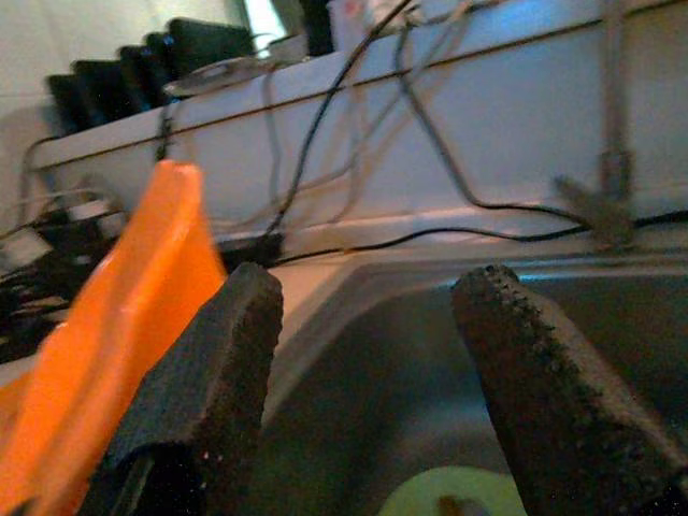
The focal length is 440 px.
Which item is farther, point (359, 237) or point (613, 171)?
point (359, 237)

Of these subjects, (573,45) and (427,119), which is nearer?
(573,45)

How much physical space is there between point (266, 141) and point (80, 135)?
0.36 metres

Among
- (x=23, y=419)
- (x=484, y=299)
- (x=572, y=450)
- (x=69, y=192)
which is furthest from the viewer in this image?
(x=69, y=192)

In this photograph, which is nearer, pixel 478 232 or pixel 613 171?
pixel 613 171

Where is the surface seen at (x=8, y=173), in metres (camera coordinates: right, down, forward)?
(-0.593, -0.143, 0.753)

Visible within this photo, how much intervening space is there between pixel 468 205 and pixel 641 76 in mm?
195

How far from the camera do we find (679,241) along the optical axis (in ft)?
1.25

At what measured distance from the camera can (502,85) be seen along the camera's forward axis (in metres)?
0.42

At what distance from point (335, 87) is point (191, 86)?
0.630 ft

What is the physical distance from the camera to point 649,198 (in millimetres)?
420

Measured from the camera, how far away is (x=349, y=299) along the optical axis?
17.34 inches

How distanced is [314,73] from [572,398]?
0.47 metres

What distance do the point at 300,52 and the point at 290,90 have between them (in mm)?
71

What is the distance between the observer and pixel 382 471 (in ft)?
1.32

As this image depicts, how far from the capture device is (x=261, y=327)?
0.08 metres

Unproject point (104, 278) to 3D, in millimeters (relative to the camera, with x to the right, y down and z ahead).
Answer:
(-159, 16, 284)

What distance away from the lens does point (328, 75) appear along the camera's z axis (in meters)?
0.47

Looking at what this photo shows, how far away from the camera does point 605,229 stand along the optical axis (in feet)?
1.24

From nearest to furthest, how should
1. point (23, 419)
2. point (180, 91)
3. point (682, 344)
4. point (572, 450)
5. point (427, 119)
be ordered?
point (572, 450)
point (23, 419)
point (682, 344)
point (427, 119)
point (180, 91)

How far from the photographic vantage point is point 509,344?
7.8cm

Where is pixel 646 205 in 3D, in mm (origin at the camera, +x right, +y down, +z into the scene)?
(298, -48, 422)

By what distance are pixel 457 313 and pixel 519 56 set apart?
0.39 m
